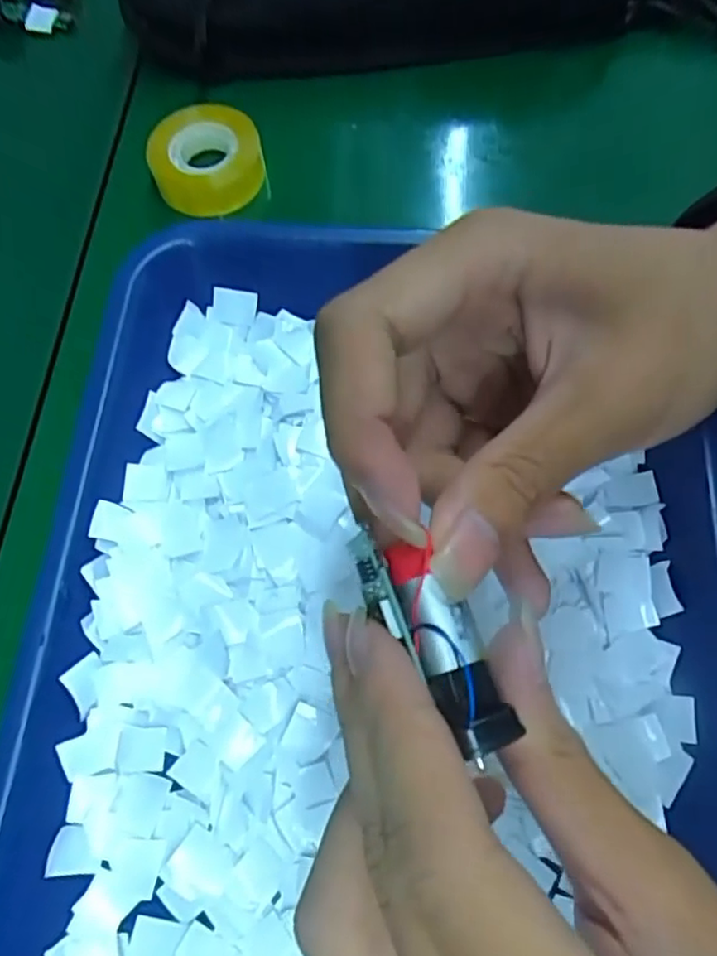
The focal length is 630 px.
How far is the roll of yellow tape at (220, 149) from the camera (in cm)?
32.7
